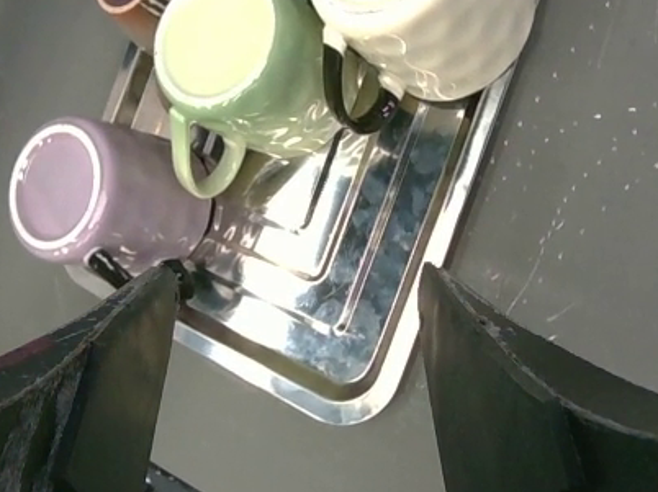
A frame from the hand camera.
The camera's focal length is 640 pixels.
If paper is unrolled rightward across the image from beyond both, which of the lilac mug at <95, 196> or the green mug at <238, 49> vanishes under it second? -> the green mug
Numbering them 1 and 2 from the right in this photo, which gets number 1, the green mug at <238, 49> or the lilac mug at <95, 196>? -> the green mug
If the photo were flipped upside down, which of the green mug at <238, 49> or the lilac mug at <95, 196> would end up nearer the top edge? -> the lilac mug
